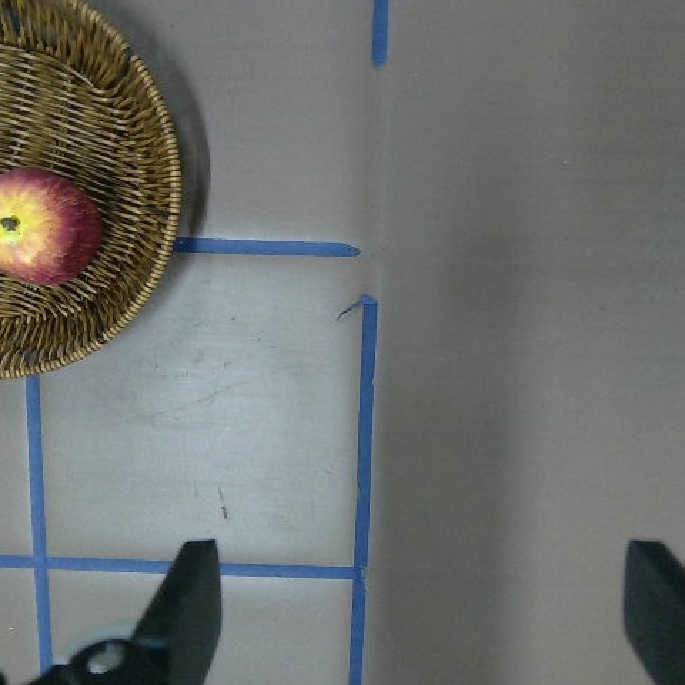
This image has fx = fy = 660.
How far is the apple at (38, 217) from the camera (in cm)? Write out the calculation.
Real span ≈ 6.5 cm
Endpoints: (14, 276), (57, 175)
Span in pixels = √((57 - 14)² + (276 - 175)²) = 110 px
Distance = focal length · real span / span in pixels = 660 · 6.5 / 110 = 39.0 cm
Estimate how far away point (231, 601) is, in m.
0.489
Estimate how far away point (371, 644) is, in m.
0.494
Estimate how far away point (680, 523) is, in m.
0.480
